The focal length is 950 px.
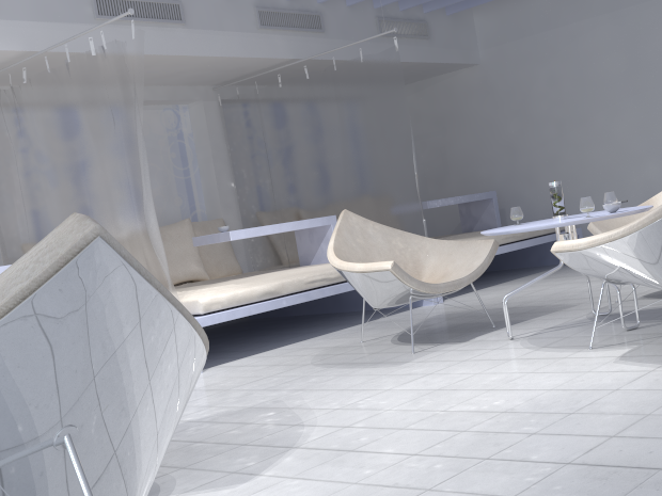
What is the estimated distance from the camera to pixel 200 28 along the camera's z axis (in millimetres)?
6765

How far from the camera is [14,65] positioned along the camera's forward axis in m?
5.96

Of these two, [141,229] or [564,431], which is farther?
[141,229]

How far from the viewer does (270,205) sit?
778 centimetres

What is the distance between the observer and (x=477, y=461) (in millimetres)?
2514

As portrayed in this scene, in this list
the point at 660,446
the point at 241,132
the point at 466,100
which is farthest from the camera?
the point at 466,100

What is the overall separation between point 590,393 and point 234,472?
46.9 inches

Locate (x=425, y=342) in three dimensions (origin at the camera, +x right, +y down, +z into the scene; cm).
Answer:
(49, 50, 491)

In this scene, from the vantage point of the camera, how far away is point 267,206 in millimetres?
7811

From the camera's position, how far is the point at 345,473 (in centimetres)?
263

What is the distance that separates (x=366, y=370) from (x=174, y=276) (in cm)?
335

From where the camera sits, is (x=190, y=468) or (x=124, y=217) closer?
(x=190, y=468)

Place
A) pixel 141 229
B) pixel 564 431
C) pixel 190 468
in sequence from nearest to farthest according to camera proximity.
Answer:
pixel 564 431
pixel 190 468
pixel 141 229

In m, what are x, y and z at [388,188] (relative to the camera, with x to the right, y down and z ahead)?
(0.42, -0.44, 6.92)

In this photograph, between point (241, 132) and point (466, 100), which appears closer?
point (241, 132)

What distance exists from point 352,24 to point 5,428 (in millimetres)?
7068

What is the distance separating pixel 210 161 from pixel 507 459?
5888mm

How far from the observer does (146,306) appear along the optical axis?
4.36ft

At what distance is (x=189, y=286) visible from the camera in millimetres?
6985

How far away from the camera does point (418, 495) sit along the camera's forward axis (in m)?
2.31

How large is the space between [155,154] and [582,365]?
198 inches

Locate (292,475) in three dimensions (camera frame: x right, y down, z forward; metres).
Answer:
(-0.11, 0.65, 2.71)

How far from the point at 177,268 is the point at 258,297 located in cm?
202
